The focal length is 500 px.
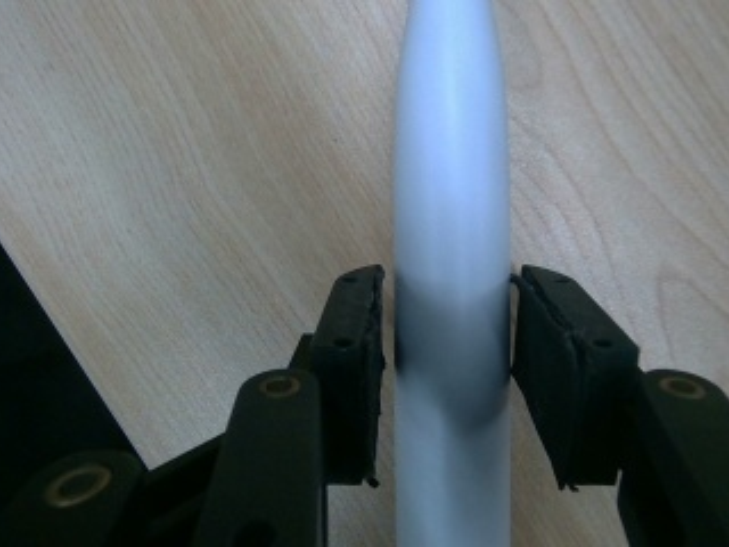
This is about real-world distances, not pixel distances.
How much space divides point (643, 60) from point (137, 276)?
132 millimetres

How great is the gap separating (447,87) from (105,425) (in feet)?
0.397

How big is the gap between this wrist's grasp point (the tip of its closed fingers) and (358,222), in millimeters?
29

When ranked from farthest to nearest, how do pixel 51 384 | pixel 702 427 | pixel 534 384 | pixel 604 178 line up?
1. pixel 51 384
2. pixel 604 178
3. pixel 534 384
4. pixel 702 427

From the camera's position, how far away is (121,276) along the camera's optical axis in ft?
0.426

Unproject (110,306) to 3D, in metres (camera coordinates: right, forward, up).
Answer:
(-0.064, 0.131, -0.008)

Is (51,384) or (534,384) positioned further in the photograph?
(51,384)

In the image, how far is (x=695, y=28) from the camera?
10.5 cm

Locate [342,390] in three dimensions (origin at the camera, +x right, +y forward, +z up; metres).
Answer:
(-0.003, 0.073, -0.017)

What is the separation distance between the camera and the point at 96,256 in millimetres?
131

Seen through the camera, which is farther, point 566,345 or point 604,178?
point 604,178

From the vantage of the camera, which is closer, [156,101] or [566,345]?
[566,345]

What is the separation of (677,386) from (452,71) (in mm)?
60

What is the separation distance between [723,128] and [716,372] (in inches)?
2.23

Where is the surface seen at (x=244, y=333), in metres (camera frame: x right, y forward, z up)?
(-0.029, 0.126, -0.015)

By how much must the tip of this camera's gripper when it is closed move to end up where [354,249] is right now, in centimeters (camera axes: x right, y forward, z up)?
(-2.1, 1.0, 1.2)

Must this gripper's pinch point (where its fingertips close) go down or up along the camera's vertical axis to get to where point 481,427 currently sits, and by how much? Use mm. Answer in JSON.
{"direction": "down", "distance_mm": 21}

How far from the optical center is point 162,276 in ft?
0.421

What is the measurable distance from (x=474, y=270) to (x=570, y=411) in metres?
0.028

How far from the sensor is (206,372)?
0.128 m

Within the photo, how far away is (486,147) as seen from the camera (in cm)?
8.4

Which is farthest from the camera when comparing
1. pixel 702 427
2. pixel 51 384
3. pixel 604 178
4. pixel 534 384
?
pixel 51 384

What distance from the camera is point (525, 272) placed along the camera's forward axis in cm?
9.9

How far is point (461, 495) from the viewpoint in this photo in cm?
8.8

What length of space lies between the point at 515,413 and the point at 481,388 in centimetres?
2.6

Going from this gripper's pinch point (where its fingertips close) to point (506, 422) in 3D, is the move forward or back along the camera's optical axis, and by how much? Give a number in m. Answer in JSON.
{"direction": "back", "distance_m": 0.020}

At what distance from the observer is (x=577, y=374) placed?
6.8cm
